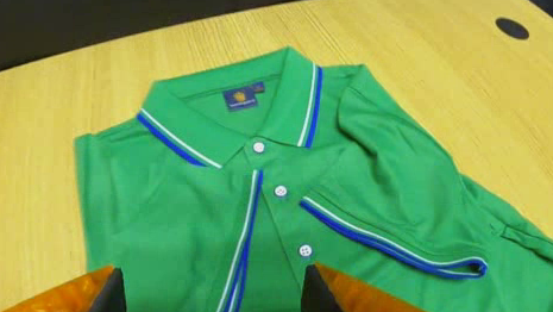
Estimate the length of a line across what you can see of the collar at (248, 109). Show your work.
True size ~ 15.7 cm
Opposite edges: (154, 135), (320, 91)
Size in pixels = sqrt((320 - 154)**2 + (135 - 91)**2) = 172 px
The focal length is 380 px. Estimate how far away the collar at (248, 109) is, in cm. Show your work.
Distance from the camera = focal length * true size / size in pixels = 380 * 15.7 / 172 = 34.7 cm
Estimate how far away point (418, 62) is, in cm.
37.1
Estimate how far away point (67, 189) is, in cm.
30.3
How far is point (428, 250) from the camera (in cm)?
22.3
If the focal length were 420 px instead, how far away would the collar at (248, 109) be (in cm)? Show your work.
Distance from the camera = focal length * true size / size in pixels = 420 * 15.7 / 172 = 38.3 cm
